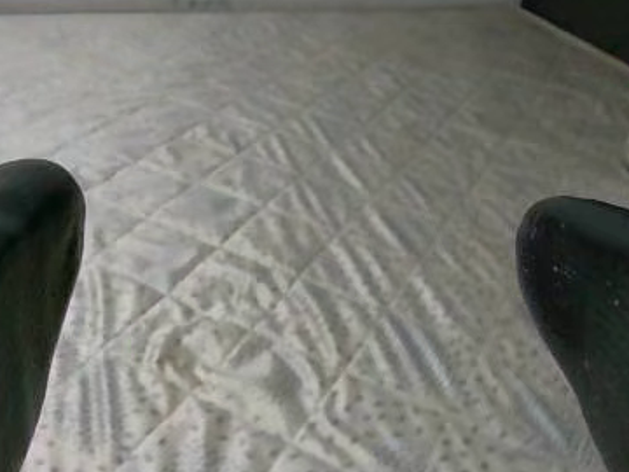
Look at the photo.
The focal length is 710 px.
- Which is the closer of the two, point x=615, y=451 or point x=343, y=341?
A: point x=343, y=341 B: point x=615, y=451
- B: point x=615, y=451
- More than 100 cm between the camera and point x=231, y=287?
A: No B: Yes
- A: No
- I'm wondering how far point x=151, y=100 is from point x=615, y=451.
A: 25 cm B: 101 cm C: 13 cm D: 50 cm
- B: 101 cm
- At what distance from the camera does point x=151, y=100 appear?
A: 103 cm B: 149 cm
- A: 103 cm
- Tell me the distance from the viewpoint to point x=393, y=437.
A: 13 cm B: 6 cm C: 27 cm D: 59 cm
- D: 59 cm
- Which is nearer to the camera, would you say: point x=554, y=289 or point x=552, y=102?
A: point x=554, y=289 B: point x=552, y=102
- A: point x=554, y=289
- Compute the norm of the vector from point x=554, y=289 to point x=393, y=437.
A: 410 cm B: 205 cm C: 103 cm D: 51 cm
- D: 51 cm
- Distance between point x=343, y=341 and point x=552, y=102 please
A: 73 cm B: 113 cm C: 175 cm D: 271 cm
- A: 73 cm
